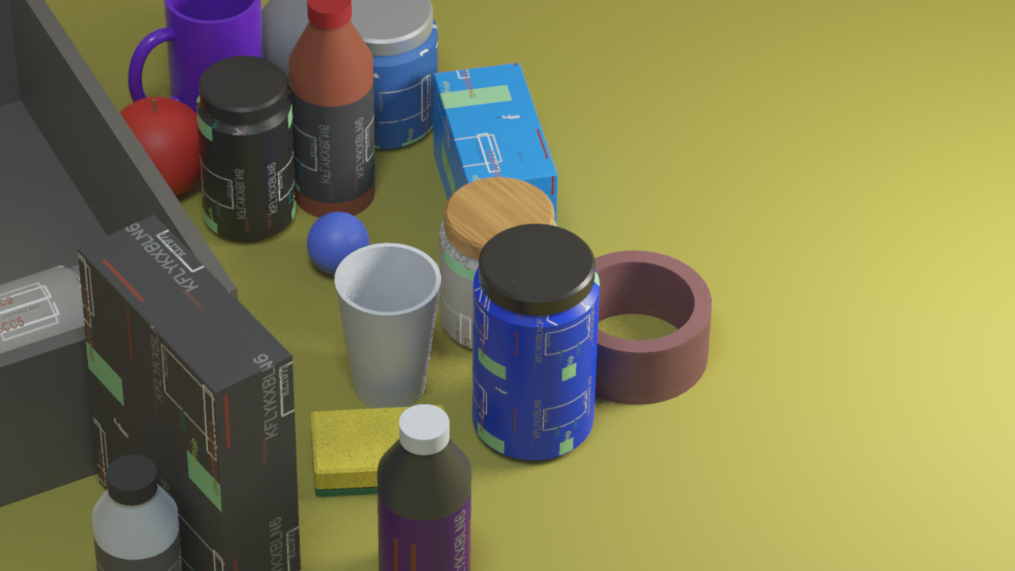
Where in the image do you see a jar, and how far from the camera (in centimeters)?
(246,148), 235.1 centimeters

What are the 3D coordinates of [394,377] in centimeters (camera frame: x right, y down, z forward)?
(-7.3, 6.0, 227.2)

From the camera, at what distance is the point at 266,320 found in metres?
2.36

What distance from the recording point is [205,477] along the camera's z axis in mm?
2083

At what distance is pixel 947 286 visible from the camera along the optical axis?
7.851 feet

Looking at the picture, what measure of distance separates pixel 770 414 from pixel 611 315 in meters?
0.14

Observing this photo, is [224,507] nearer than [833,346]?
Yes

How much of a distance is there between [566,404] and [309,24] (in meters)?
0.33

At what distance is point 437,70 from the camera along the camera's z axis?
8.137ft

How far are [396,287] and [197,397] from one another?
28.0 cm

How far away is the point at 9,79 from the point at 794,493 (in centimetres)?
66.1

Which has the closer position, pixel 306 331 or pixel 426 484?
pixel 426 484

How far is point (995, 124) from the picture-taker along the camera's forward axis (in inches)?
99.21

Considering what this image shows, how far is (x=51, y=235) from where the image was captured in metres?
2.41

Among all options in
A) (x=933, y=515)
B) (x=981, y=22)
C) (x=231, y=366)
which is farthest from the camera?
(x=981, y=22)

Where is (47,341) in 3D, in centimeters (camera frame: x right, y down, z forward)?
(-28.5, 3.5, 216.8)

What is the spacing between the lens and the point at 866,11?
2613 mm

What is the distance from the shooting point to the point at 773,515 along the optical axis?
7.326 feet
